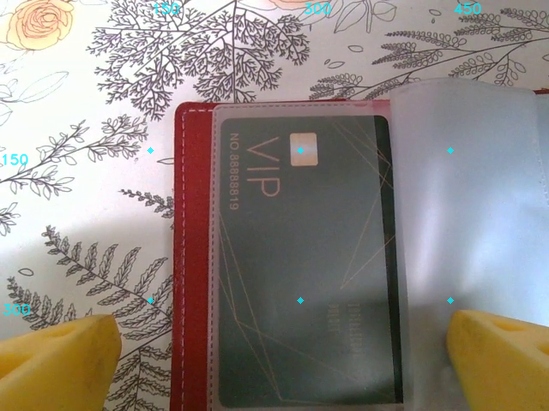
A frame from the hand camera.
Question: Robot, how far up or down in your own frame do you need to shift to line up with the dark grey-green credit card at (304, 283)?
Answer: 0.4 in up

